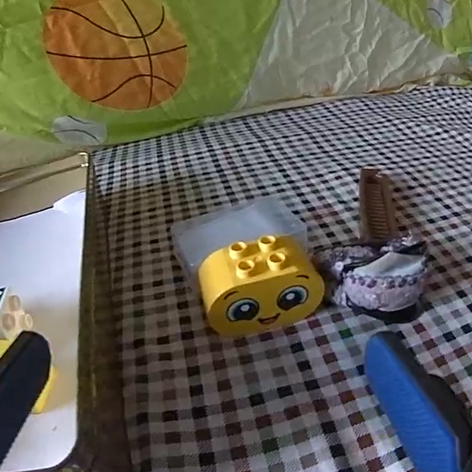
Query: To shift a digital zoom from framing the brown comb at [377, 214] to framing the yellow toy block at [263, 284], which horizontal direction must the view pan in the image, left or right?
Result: left
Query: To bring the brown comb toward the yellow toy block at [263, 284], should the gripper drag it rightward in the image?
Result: no
